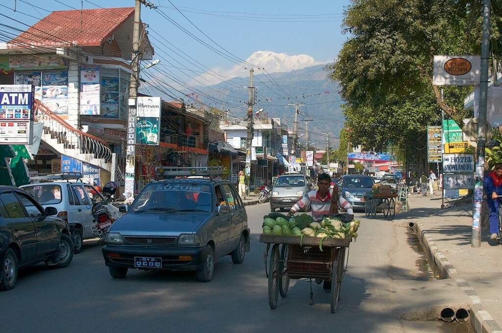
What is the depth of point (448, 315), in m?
7.348
